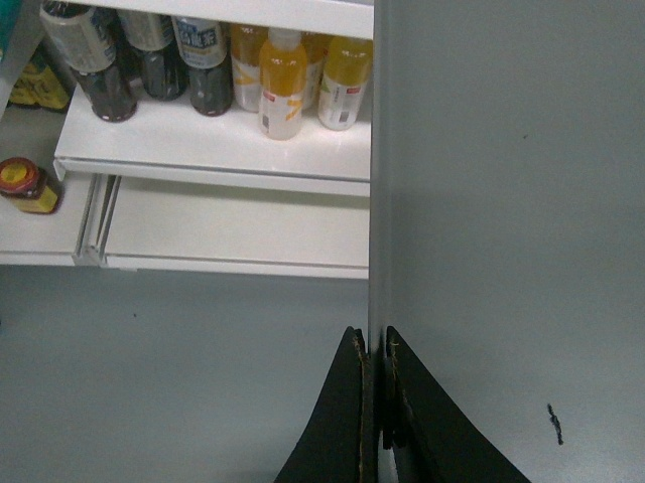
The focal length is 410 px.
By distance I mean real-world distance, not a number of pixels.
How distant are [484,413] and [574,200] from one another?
2.80 inches

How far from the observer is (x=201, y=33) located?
508mm

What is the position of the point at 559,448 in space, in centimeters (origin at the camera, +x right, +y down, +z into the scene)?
(5.7, 5.1, 10.1)

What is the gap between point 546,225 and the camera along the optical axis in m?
0.12

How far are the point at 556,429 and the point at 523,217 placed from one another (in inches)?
2.30

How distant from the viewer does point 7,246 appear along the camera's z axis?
0.77 metres

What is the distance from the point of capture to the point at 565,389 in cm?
10.8

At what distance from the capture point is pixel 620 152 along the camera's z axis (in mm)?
135

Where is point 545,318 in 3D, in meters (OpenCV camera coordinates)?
(0.059, 0.020, 0.111)

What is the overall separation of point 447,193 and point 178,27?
512 mm

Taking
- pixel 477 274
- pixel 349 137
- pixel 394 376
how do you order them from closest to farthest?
pixel 394 376, pixel 477 274, pixel 349 137

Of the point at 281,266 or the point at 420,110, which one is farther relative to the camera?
the point at 281,266

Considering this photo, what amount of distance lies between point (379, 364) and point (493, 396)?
34mm

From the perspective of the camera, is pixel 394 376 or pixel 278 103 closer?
pixel 394 376

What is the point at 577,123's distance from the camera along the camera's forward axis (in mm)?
136

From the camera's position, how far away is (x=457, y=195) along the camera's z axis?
12.4 cm

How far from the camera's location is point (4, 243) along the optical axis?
0.77 meters
